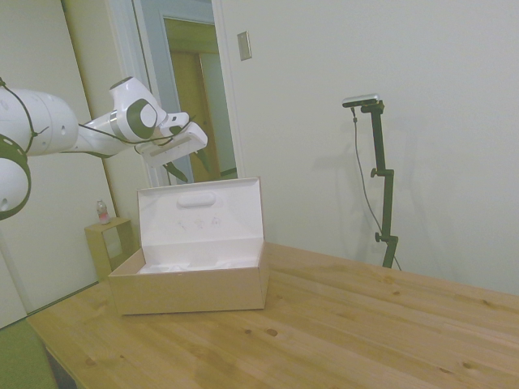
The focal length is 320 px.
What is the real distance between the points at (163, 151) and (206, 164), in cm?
12.9
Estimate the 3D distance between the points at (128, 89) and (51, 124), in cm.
28.0
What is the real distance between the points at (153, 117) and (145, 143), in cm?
15.9
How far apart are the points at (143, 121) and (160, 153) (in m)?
0.185
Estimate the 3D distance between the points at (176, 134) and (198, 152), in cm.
9.4
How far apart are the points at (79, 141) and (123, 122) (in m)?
0.104
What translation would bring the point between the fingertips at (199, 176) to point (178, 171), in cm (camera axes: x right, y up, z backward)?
-5.8, 1.4, 2.4
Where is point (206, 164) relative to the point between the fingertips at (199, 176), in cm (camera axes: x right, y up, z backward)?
3.1, 3.4, 4.8
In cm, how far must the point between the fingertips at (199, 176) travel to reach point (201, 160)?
7.7
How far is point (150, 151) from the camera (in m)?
0.920
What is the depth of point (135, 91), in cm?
77.9
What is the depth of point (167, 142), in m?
0.886
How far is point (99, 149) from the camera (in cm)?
77.1
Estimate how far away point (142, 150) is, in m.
0.919
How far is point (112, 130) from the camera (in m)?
0.744
